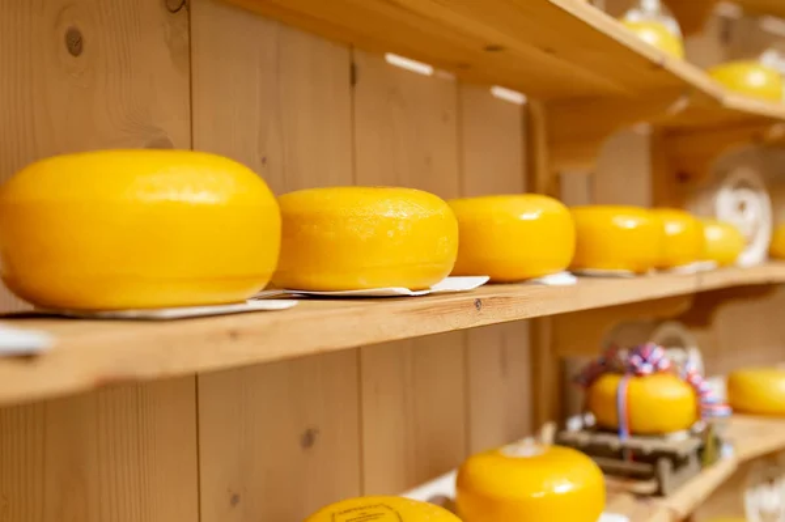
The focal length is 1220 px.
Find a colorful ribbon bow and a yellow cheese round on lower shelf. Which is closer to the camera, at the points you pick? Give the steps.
Colorful ribbon bow: pixel (648, 366), depth ~ 141.0 cm
Yellow cheese round on lower shelf: pixel (365, 240), depth ~ 92.5 cm
Depths: 92.5 < 141.0
Closer: yellow cheese round on lower shelf
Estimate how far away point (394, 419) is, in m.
1.244
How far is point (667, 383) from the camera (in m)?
1.383
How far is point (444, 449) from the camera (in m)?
1.315
